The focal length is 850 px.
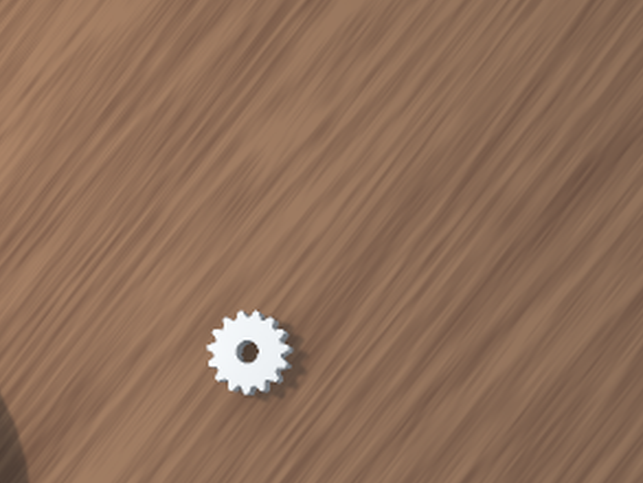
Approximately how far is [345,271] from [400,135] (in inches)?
2.90

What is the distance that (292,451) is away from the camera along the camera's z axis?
408 mm

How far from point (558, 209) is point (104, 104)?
9.58 inches

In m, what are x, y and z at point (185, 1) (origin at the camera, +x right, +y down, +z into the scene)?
(-0.075, -0.131, 0.470)

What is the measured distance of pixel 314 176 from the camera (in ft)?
1.432

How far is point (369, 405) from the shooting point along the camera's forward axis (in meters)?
0.407

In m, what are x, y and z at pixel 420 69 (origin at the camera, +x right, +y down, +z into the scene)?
(0.049, -0.086, 0.440)

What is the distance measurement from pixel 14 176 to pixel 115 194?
6.2 centimetres

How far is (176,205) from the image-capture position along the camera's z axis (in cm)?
44.5

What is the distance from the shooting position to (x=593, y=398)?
0.393 meters

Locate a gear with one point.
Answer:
(233,350)

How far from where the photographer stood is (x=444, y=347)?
0.408 m

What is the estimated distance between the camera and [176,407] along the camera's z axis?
0.421 m

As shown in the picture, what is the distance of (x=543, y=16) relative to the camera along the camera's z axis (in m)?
0.436
